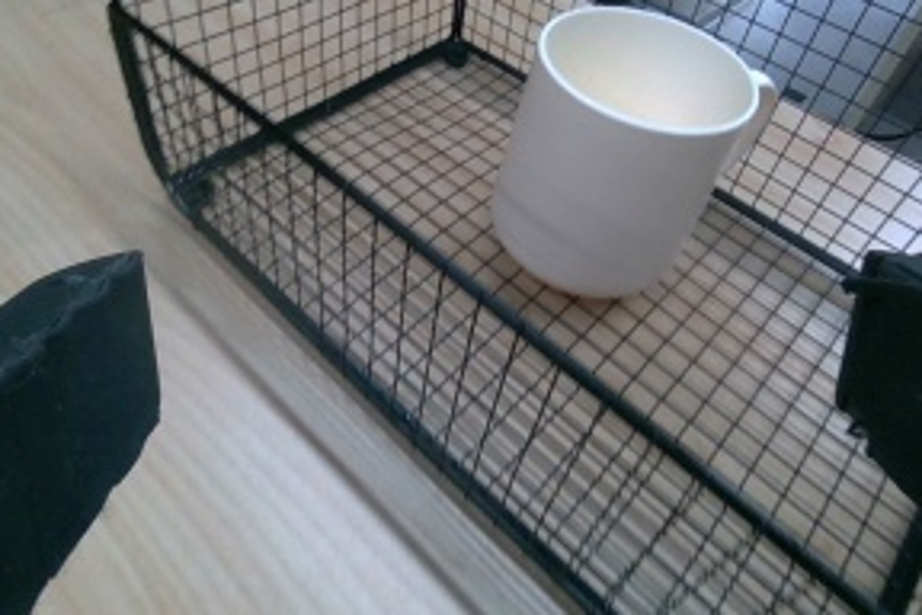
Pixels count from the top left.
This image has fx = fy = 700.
### how wide the mug is? A rough figure will do.
Around 3 inches.

### How much distance separates the camera from the mug? A rough figure will do.
Around 9 inches.

### How long is the mug, as best you can tell? A rough figure will do.
Around 5 inches.

